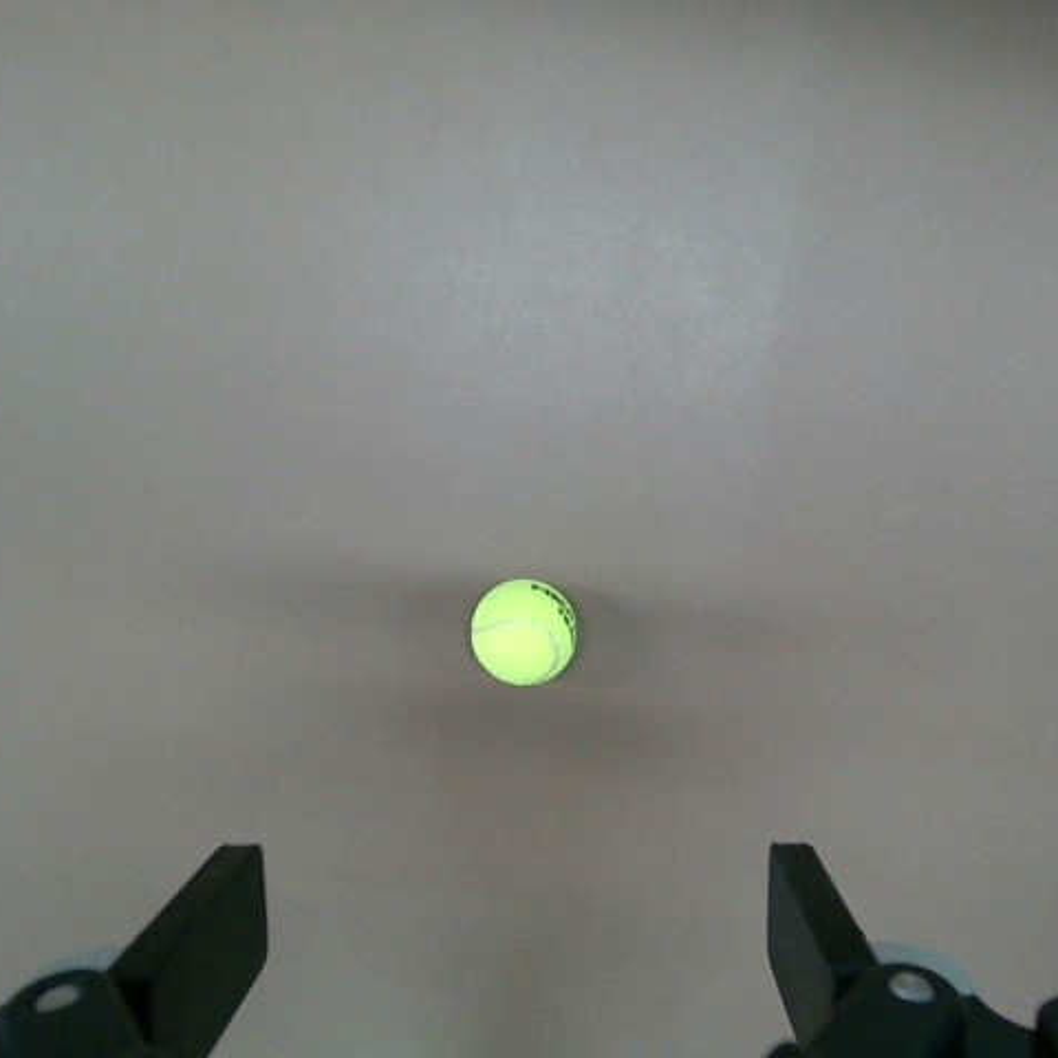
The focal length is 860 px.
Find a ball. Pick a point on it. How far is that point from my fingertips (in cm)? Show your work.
Where the fingertips would meet: pixel (519, 861), depth ≈ 16.4 cm
Ball: pixel (525, 618), depth ≈ 49.7 cm
Forward = object depth - fingertip depth = 49.7 - 16.4 = 33.3 cm
Right of the fingertips ≈ -1.7 cm
Down from the fingertips ≈ -1.6 cm
Straight-line distance = √(forward² + right² + down²) = √(33.3² + (-1.7)² + (-1.6)²) = 33.4 cm
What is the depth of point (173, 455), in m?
0.548
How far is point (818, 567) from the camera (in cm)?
55.8
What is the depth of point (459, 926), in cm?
60.5
